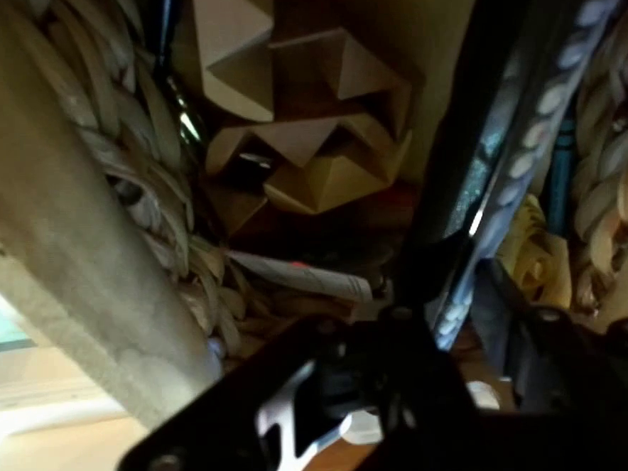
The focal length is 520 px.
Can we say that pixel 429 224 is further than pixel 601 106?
No

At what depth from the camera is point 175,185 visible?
0.655 ft

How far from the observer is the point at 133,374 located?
15.7 cm

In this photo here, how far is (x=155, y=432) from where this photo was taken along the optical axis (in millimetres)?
89

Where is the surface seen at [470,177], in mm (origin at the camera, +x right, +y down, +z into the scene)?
(40, -15, 132)

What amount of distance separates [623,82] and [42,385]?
43.1cm

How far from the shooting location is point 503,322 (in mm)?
134

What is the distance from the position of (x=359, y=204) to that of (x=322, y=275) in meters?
0.039

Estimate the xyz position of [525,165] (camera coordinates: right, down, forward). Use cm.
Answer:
(5.4, -1.8, 12.9)

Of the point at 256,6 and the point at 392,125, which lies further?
the point at 392,125

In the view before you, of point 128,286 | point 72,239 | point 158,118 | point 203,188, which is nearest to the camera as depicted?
point 72,239

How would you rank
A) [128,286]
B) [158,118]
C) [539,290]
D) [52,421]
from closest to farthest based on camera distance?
[128,286] → [158,118] → [539,290] → [52,421]

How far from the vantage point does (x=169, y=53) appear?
0.617 ft

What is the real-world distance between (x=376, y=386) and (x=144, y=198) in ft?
0.311

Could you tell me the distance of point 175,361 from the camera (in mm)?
189

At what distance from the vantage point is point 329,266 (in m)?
0.255

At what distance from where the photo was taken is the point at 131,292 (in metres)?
0.162

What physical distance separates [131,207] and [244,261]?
0.319ft

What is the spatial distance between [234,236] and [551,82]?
0.477ft

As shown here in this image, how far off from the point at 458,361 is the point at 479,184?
0.511ft

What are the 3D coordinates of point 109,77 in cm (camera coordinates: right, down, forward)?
(-6.1, -4.7, 15.9)

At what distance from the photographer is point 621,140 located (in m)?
0.189

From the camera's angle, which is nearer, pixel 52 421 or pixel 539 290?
pixel 539 290
